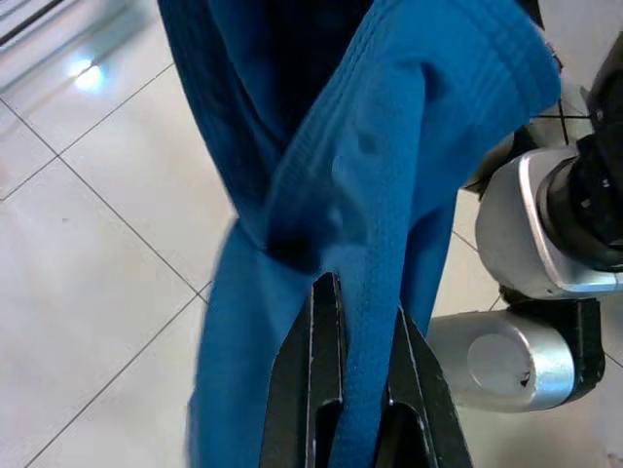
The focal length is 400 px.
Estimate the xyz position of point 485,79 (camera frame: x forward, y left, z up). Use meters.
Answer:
(0.083, -0.036, 0.032)

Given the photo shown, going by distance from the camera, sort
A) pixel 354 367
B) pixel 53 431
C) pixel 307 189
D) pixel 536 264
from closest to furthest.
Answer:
pixel 354 367, pixel 307 189, pixel 536 264, pixel 53 431

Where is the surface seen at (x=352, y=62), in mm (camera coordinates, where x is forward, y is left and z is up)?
(95, -9, 40)

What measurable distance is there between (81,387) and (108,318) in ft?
0.473

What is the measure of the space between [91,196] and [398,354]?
1034 millimetres

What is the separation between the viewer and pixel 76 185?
948 millimetres

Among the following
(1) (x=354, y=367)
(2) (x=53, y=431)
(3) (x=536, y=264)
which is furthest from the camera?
(2) (x=53, y=431)

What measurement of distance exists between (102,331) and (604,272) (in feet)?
2.922

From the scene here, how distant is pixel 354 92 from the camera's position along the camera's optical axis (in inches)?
3.70

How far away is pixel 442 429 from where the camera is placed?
6.2 cm

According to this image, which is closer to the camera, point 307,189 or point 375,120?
point 375,120

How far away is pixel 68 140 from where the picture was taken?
983 millimetres

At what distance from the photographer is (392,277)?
0.236ft

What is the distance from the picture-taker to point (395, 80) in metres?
0.078

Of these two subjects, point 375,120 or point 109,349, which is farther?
point 109,349

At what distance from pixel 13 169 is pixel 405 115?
1147 millimetres

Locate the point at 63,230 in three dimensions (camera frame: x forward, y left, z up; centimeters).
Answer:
(91.1, 58.2, -0.2)

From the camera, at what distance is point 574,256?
0.273m

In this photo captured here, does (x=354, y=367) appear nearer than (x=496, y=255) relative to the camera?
Yes

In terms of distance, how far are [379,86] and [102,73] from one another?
119.5 cm

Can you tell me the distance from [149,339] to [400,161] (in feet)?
2.921

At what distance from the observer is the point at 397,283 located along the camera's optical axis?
0.073 metres

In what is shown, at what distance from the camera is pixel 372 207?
0.077 m
